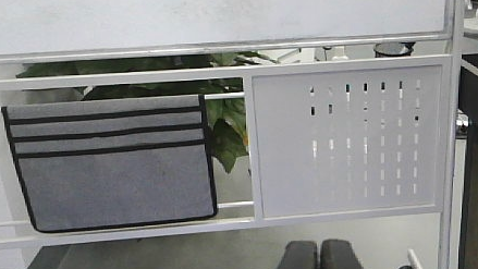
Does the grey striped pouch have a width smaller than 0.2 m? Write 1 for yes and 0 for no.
0

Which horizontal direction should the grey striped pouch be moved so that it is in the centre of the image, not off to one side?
right

